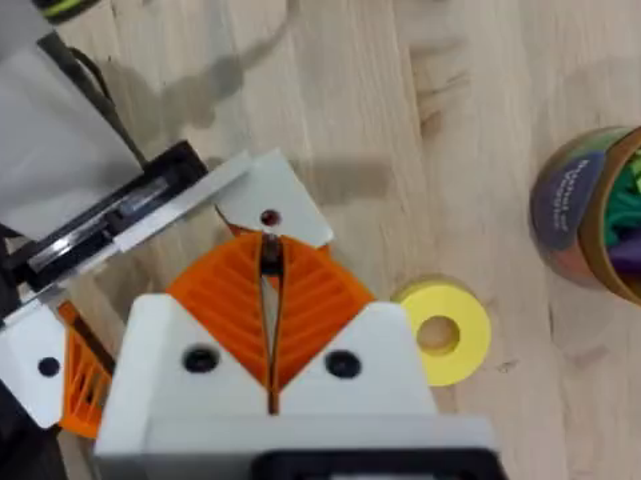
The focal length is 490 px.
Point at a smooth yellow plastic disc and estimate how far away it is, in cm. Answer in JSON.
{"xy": [433, 299], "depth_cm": 40.8}
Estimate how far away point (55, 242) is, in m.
0.215
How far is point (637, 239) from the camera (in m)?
0.378
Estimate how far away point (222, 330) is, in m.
0.147
